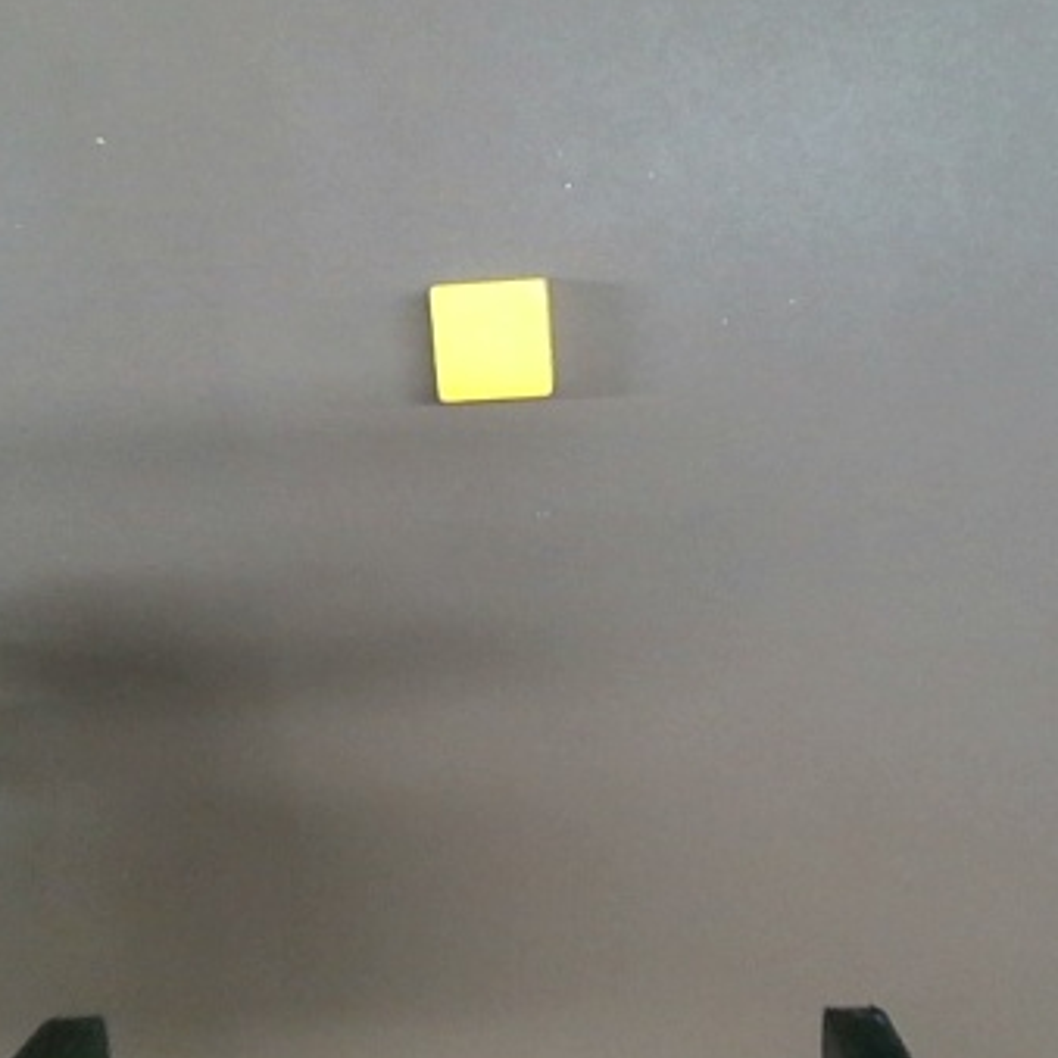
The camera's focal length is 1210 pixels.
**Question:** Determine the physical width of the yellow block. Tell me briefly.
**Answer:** Somewhere near 2.0 inches.

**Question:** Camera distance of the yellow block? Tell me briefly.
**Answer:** 20.8 inches or so.

